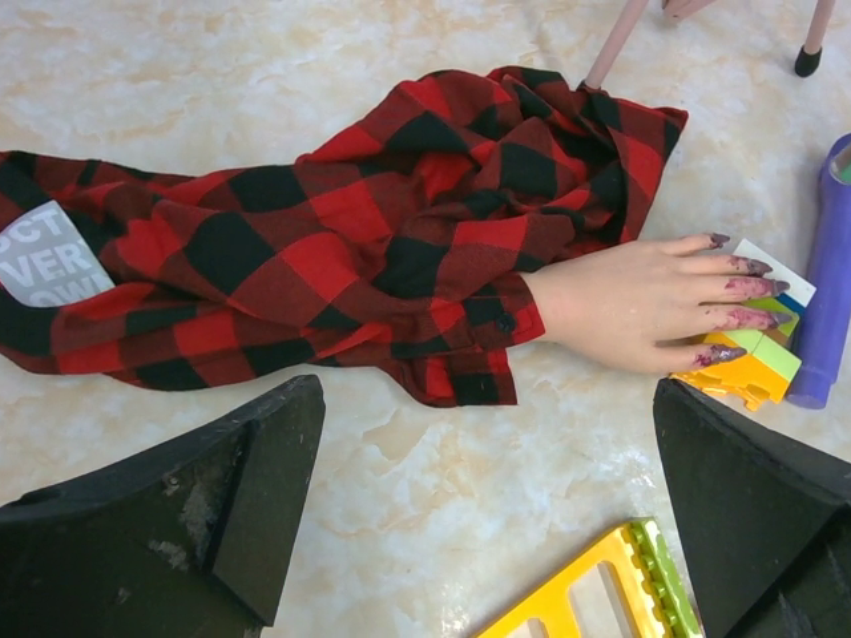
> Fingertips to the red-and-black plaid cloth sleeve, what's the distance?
20.1 centimetres.
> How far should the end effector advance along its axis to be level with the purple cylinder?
27.3 centimetres.
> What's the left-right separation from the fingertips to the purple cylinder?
Right by 28.1 centimetres.
